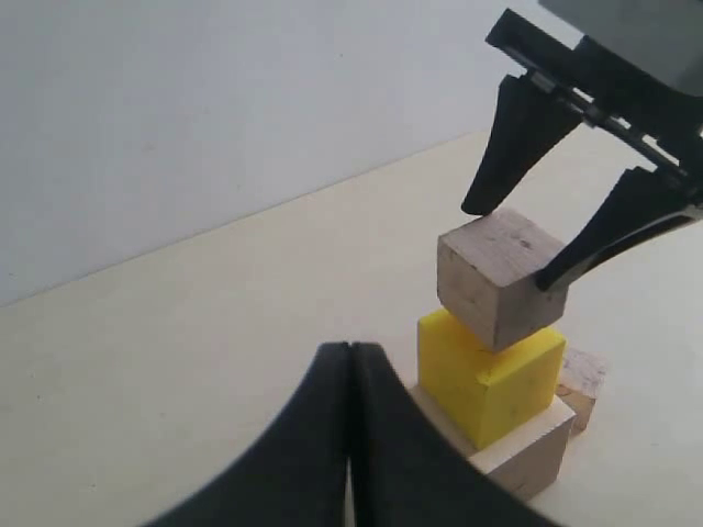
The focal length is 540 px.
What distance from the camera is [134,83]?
55.0 centimetres

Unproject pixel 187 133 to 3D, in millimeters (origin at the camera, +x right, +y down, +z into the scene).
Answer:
(-180, -118, 603)

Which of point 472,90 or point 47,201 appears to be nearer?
point 47,201

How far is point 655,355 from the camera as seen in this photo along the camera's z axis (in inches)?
18.54

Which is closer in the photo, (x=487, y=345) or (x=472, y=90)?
(x=487, y=345)

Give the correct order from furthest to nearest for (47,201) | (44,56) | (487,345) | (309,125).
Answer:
(309,125) → (47,201) → (44,56) → (487,345)

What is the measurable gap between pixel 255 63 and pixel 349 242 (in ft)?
0.744

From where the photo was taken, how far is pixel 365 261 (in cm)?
60.3

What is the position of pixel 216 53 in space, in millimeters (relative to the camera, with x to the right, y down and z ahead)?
(-140, -196, 574)

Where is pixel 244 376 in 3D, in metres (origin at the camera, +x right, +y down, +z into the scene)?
(-0.095, 0.124, 0.491)

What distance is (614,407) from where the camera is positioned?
0.435 metres

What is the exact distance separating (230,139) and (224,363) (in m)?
0.266

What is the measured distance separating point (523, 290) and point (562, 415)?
12.0 centimetres

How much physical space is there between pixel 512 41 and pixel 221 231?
495mm

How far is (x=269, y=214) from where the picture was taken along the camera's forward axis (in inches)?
27.32

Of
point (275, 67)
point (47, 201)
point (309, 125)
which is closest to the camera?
point (47, 201)

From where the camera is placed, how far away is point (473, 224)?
0.298 m

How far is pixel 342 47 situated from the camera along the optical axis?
645mm

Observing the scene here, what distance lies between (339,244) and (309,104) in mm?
177

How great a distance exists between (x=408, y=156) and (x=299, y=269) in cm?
27.7

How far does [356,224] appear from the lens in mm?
661

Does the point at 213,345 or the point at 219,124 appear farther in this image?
the point at 219,124

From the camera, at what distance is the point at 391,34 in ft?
2.195
